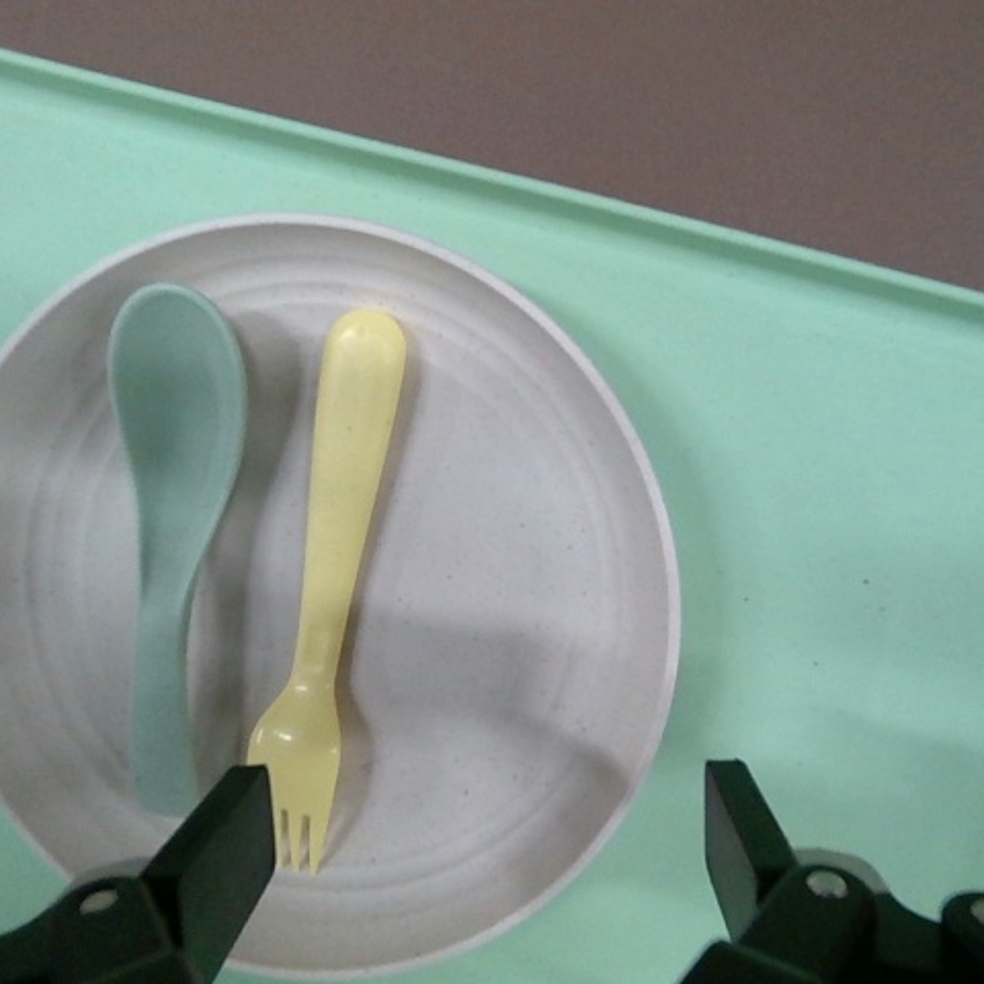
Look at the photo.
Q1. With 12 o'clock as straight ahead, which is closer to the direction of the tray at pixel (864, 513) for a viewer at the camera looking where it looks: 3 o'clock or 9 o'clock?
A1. 3 o'clock.

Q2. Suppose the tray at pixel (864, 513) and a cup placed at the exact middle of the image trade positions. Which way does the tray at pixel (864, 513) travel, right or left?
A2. Left.

